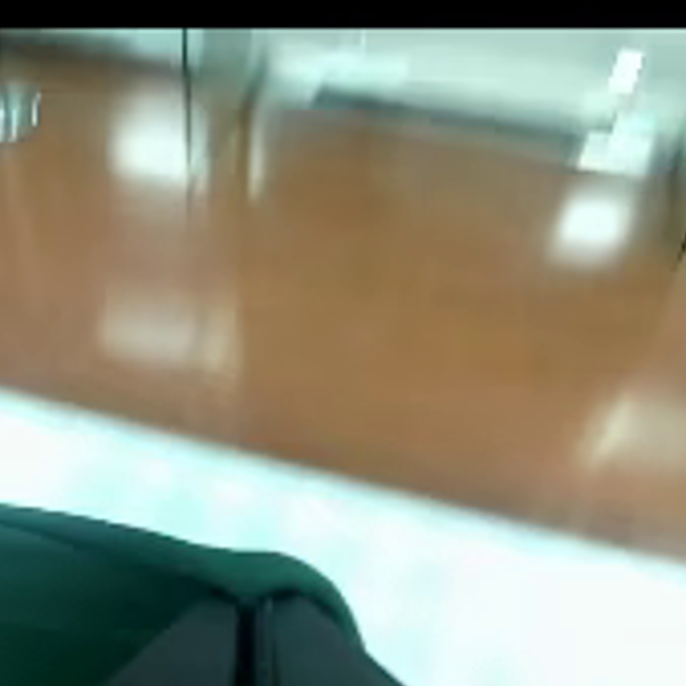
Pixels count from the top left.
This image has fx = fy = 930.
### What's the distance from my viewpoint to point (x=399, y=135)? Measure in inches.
57.3

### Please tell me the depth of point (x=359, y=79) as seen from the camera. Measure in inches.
62.8

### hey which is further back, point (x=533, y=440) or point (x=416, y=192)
point (x=416, y=192)

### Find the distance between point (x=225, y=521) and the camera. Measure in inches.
32.2

